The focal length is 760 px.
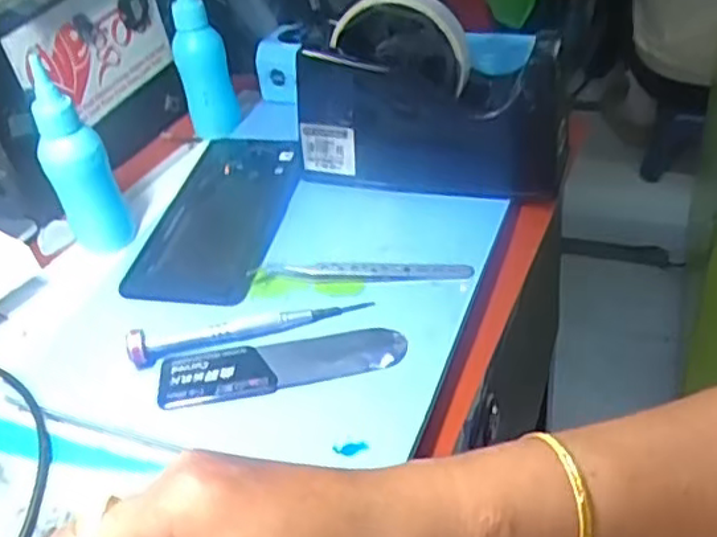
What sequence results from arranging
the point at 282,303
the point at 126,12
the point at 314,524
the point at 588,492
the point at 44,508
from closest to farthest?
the point at 314,524, the point at 588,492, the point at 44,508, the point at 282,303, the point at 126,12

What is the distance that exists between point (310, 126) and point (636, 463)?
0.922ft

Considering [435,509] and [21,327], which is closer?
[435,509]

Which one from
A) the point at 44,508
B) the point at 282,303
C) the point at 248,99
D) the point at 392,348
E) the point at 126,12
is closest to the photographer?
the point at 44,508

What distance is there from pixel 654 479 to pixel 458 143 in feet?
0.87

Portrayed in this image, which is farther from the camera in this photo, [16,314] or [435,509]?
[16,314]

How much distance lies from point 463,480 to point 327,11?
2.315 ft

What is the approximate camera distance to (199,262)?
436 mm

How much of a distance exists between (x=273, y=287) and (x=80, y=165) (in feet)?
0.43

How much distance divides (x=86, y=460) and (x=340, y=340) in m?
0.13

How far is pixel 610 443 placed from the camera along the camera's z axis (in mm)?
275

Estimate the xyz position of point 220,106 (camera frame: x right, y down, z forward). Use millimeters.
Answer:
(-100, -117, 550)

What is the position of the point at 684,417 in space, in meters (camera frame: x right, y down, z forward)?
(0.127, 0.058, 0.297)

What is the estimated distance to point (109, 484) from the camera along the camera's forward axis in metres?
0.33

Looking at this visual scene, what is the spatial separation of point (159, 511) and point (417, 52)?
11.81 inches

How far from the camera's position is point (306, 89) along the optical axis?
0.45 metres

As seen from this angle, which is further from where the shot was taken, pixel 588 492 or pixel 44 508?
pixel 44 508

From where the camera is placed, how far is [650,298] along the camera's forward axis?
1.53m

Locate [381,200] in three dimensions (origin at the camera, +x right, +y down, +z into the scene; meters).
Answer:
(0.015, -0.043, 0.481)

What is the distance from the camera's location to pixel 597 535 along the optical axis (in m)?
0.26

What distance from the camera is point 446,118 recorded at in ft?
1.49

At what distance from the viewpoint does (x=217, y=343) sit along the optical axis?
38.2 cm

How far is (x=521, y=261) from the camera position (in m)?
0.46
